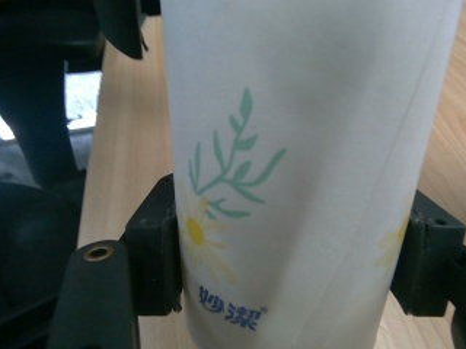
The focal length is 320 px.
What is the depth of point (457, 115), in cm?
29.6
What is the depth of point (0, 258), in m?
0.252
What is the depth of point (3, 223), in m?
0.273
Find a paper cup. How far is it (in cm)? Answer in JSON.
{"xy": [305, 77], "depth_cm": 4.7}
